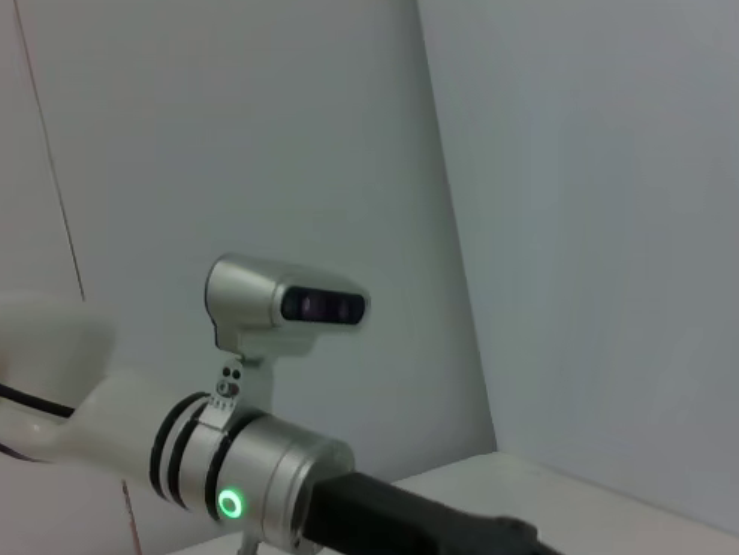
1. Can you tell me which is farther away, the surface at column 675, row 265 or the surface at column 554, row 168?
surface at column 554, row 168
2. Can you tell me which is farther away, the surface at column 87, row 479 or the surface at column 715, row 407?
surface at column 87, row 479
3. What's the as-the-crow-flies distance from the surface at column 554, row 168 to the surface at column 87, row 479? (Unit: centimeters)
48.1
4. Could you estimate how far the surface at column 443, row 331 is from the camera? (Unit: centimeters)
91.2
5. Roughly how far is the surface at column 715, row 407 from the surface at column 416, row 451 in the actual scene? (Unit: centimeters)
34.7
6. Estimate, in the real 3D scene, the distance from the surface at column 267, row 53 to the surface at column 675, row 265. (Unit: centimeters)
41.2
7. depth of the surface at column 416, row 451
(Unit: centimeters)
91.0
